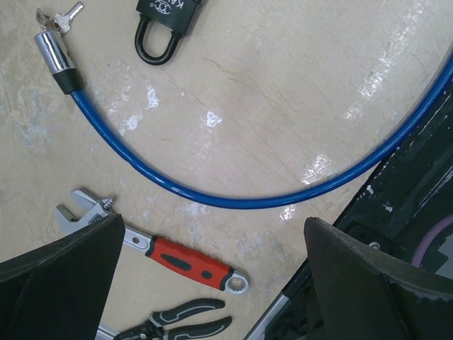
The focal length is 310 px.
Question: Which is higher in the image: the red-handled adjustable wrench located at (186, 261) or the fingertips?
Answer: In the image, the fingertips appear higher than the red-handled adjustable wrench located at (186, 261).

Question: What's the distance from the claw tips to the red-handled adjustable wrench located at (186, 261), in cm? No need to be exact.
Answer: Approximately 24cm.

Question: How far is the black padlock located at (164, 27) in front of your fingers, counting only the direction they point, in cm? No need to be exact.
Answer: 23cm more.

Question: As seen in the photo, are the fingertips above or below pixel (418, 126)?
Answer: The fingertips appear below pixel (418, 126) in the photo.

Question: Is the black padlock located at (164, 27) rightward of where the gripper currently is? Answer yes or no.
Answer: No.

